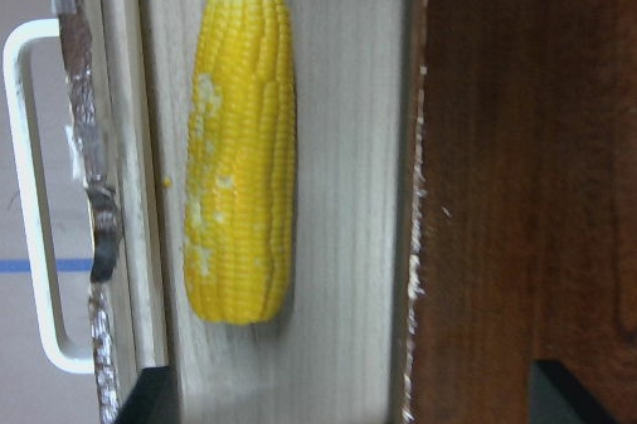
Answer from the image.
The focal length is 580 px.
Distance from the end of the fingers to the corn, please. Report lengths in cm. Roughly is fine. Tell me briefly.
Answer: The gap between the jaw tips and the corn is about 11 cm.
